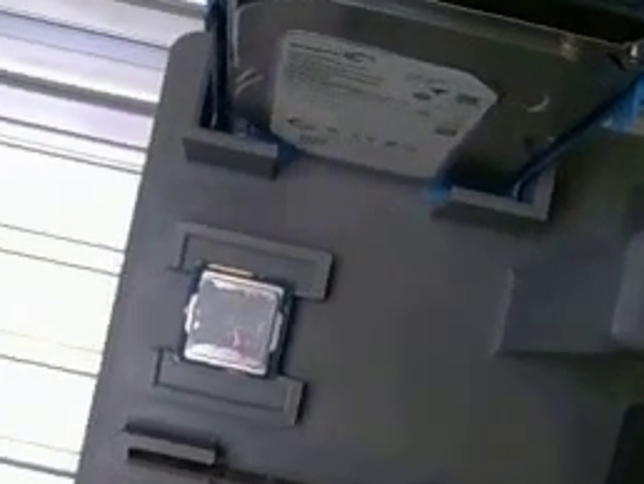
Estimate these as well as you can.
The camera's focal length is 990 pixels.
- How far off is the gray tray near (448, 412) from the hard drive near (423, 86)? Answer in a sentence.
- The hard drive near (423, 86) and the gray tray near (448, 412) are 141mm apart.
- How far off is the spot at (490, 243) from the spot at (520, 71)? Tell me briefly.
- The spot at (520, 71) and the spot at (490, 243) are 133mm apart.
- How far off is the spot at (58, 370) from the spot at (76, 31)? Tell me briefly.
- The spot at (76, 31) and the spot at (58, 370) are 128mm apart.
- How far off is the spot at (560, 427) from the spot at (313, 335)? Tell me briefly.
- The spot at (313, 335) and the spot at (560, 427) are 99mm apart.
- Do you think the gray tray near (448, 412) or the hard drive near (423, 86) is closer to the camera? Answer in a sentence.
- Looking at the gray tray near (448, 412) and the hard drive near (423, 86), the camera sits closer to the hard drive.
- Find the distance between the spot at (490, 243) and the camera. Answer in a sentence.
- The estimated depth of the spot at (490, 243) from the camera is 375mm.
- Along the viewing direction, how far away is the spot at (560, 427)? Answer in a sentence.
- The image puts the spot at (560, 427) at a depth of 369mm.
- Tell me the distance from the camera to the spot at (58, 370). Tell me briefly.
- From the lens, the spot at (58, 370) is about 364mm away.
